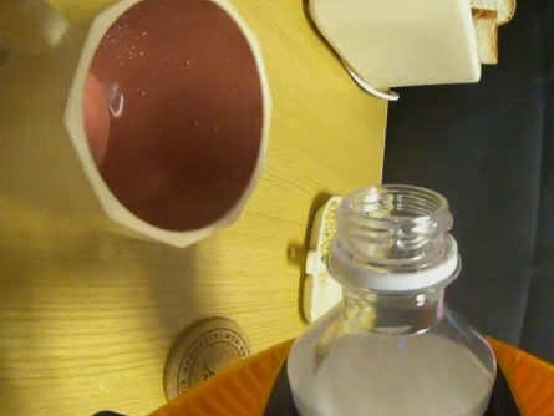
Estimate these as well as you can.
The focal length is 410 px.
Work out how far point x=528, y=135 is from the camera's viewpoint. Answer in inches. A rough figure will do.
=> Approximately 20 inches.
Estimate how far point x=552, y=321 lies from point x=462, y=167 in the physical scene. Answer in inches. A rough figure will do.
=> I get 12 inches.
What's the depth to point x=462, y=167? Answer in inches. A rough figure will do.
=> Close to 22 inches.
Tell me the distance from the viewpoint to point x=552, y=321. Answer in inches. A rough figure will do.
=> Estimated at 19 inches.
